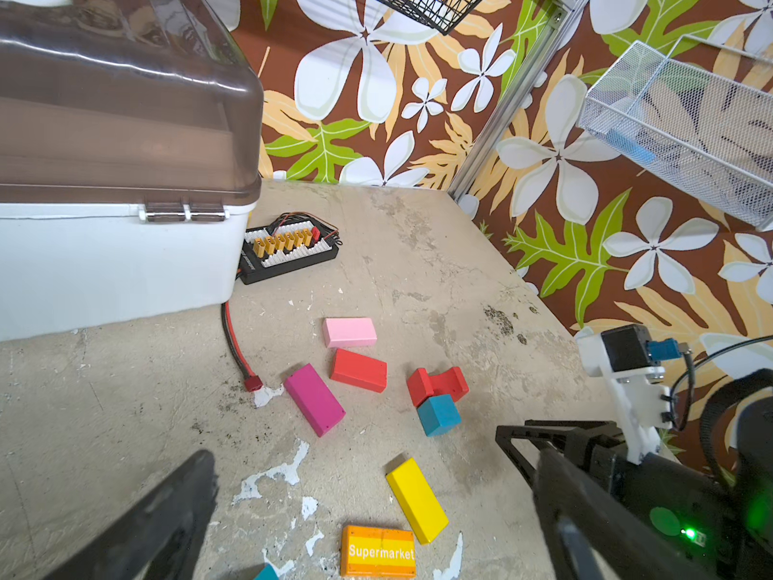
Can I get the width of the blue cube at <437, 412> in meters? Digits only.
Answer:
0.040
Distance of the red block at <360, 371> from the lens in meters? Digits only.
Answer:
0.348
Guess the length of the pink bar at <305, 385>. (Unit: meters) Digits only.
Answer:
0.060
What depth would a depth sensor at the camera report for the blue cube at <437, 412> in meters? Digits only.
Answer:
0.339
